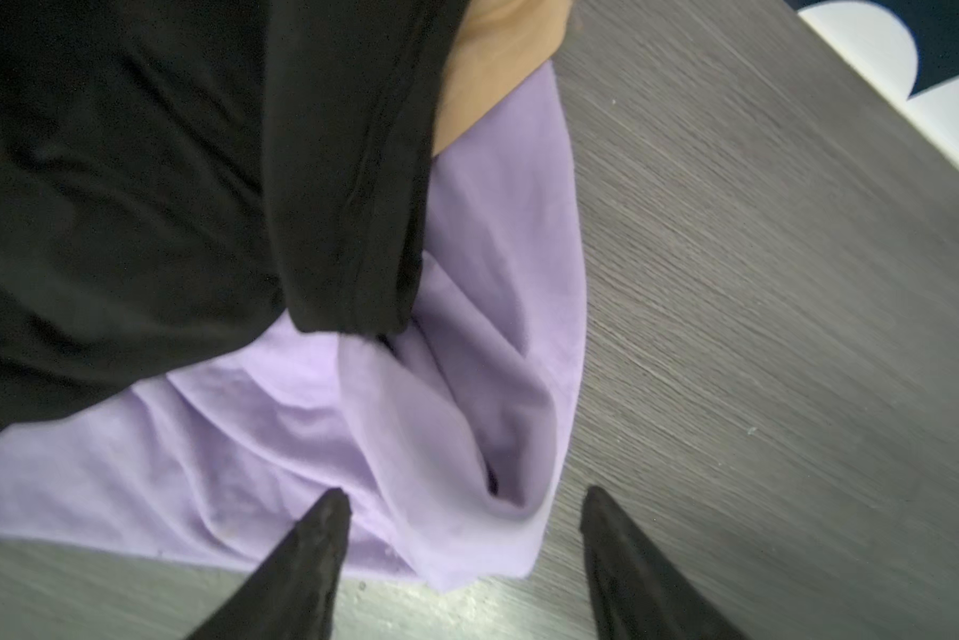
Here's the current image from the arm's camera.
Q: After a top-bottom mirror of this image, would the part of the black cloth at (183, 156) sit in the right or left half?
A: left
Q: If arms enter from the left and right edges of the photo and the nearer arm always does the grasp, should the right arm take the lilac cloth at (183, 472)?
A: no
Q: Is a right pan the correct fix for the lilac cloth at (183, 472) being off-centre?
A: no
